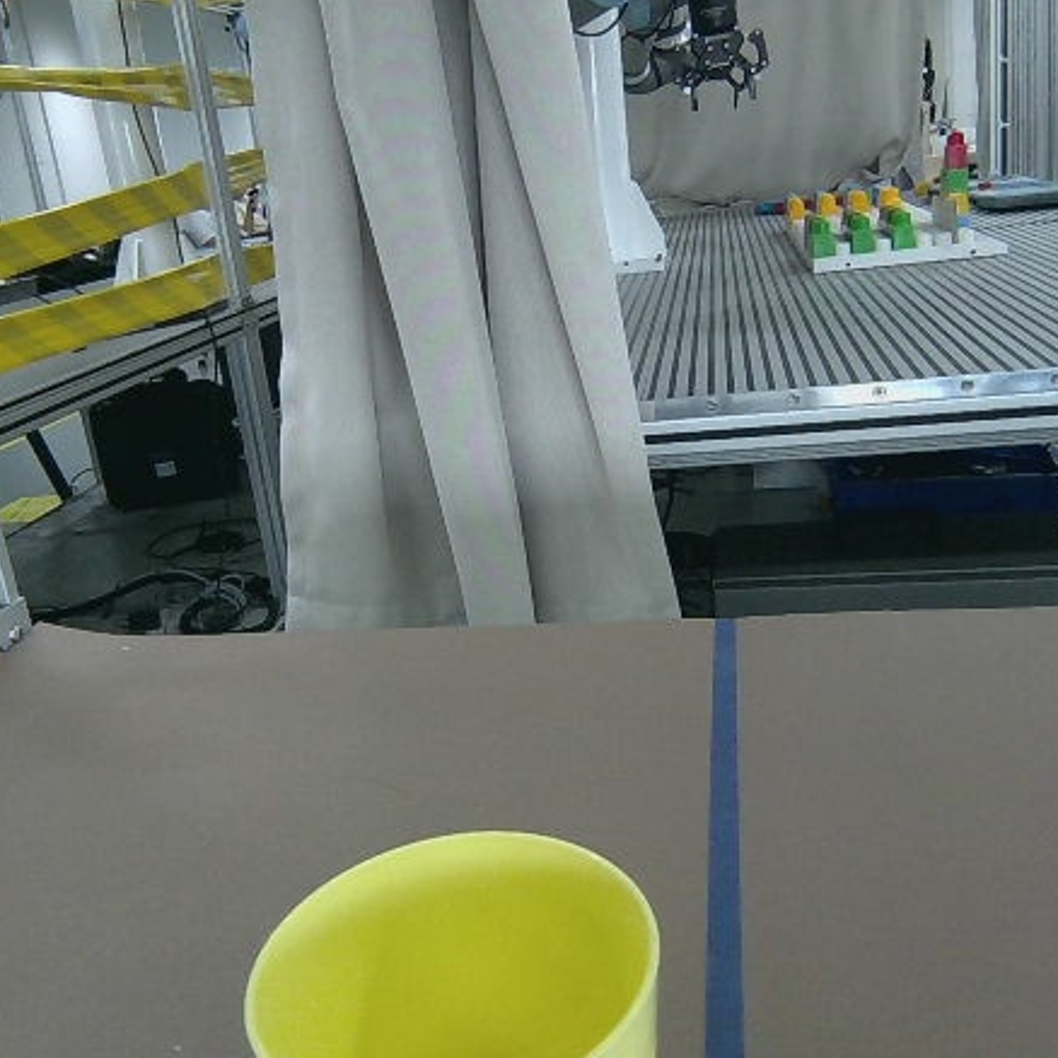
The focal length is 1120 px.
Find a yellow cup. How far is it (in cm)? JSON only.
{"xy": [472, 943], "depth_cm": 25.1}
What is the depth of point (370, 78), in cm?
97.8
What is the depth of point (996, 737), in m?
0.42
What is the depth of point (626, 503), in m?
1.07
